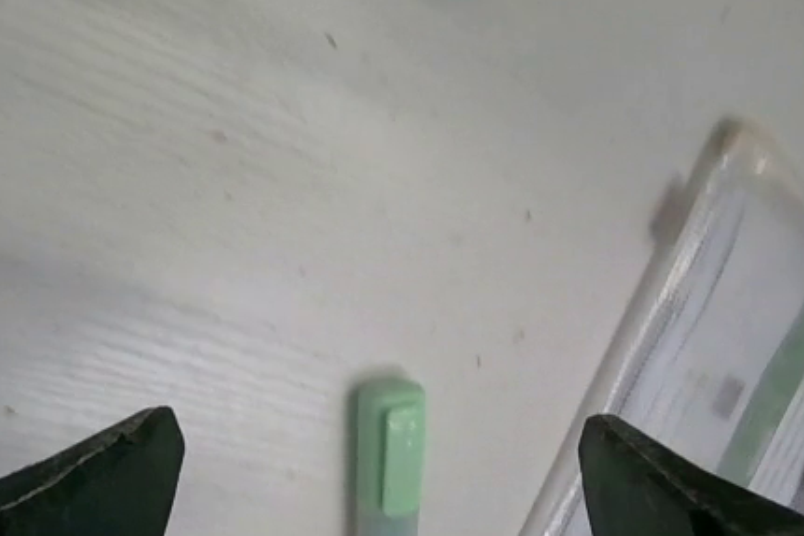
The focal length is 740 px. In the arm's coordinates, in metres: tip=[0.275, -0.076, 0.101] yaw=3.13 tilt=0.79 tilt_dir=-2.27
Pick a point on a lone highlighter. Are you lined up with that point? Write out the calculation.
Lone highlighter: pixel (390, 527)
Where the gripper would land if lowered straight down: (234, 330)
Offset right in the image ~ 0.047 m
Offset up in the image ~ -0.075 m
Image right, in the arm's axes = (cos(yaw), sin(yaw)) = (cos(3.13), sin(3.13)) = (-1.000, 0.012)
Image up, in the arm's axes = (-sin(yaw), cos(yaw)) = (-0.012, -1.000)
Move = offset right * image right + offset up * image up = 0.047 * (-1.000, 0.012) + (-0.075) * (-0.012, -1.000) = (-0.046, 0.076) m
Goal = tip + move = (0.275, -0.076) + (-0.046, 0.076) = (0.229, 0.000) m
Length of the move = sqrt((-0.046)**2 + 0.076**2) = 0.089 m
Lined up (within 0.02 m)? 0.089 >= 0.02, so no
